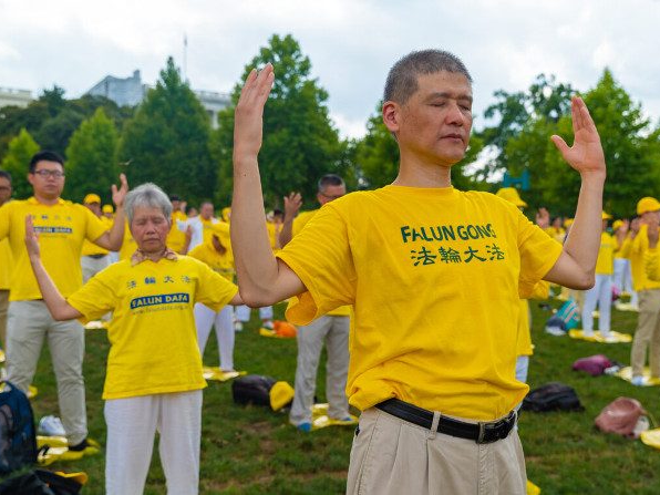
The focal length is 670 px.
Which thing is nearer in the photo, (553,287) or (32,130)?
(553,287)

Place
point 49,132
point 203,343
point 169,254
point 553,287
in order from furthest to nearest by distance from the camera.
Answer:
point 49,132, point 553,287, point 203,343, point 169,254

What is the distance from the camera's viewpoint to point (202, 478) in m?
5.90

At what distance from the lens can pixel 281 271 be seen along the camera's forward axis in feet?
6.88

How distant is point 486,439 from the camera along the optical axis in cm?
223

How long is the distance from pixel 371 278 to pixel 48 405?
6888 mm

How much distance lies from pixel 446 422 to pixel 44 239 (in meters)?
5.16

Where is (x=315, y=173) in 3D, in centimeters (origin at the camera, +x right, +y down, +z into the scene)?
(-89, -440, 3959)

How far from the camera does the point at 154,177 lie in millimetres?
42494

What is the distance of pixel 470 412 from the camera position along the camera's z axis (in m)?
2.19

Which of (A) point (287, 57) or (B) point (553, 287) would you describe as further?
(A) point (287, 57)

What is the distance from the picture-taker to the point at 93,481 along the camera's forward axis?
5.63 metres

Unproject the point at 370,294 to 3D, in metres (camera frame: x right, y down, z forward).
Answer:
(0.13, 0.16, 2.23)

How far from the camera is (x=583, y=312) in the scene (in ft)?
43.6

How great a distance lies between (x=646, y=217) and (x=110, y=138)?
4863 cm

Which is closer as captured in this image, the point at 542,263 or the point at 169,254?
the point at 542,263

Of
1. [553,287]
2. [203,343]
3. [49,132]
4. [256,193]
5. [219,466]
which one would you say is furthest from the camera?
[49,132]

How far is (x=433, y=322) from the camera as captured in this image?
217cm

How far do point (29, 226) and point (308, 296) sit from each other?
115 inches

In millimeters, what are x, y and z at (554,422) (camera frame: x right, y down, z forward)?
(2576, 2010, 7681)

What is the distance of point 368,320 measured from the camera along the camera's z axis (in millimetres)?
2254

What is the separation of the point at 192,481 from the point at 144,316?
1.15 metres

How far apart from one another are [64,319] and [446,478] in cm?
301
